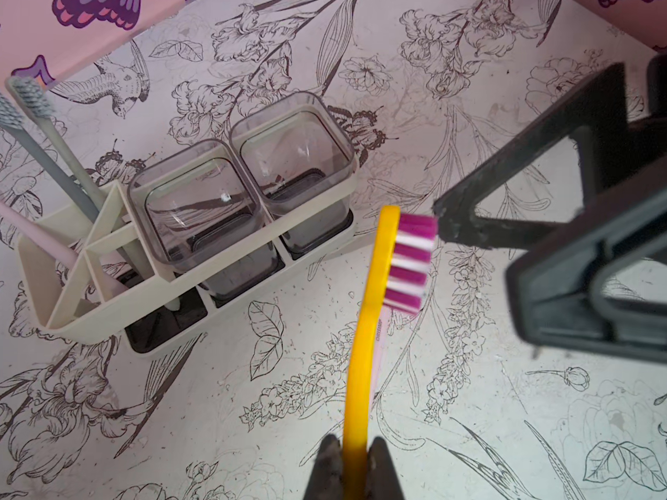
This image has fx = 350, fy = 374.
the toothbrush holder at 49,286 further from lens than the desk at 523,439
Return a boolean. False
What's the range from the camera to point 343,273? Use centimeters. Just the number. 34.1
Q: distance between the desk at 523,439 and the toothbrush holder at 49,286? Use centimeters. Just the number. 36.4
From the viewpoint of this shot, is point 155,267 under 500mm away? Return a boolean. True
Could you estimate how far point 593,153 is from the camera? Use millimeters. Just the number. 124
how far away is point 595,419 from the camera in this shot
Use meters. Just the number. 0.284
